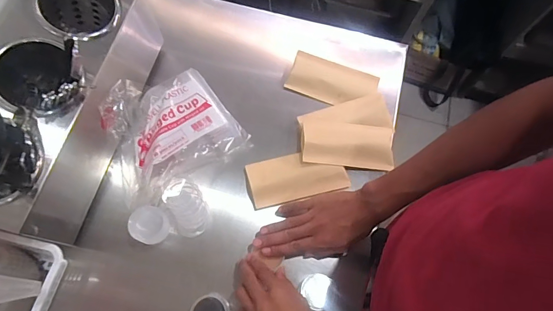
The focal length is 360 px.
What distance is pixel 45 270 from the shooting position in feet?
1.72

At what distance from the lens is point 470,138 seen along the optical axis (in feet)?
1.40

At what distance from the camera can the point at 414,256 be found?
0.33 meters

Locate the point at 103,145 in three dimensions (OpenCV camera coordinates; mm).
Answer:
(-296, -17, 616)

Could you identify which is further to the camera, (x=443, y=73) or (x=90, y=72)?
(x=443, y=73)

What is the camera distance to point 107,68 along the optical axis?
0.53 meters

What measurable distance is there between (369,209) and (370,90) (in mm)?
247

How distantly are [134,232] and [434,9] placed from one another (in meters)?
1.28

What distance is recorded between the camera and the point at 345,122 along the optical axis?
61.5 cm

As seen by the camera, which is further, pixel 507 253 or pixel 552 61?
pixel 552 61

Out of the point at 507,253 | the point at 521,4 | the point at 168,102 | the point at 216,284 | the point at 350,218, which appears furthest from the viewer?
the point at 521,4

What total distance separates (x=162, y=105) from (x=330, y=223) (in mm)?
320

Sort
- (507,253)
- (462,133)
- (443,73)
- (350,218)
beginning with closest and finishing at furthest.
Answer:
(507,253)
(462,133)
(350,218)
(443,73)

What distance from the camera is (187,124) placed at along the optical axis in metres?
0.57

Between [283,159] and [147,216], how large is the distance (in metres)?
0.23

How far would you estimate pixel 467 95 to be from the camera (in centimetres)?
151.1

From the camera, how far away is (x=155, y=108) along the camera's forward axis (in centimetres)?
57.7

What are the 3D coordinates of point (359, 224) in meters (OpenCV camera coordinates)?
(0.115, 0.096, 0.497)

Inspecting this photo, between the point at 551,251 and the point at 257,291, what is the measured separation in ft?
1.12

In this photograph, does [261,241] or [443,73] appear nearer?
[261,241]

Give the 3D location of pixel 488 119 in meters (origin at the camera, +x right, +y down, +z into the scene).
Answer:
(0.244, -0.041, 0.414)

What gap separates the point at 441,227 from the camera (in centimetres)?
31.6

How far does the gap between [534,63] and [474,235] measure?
1.30 m
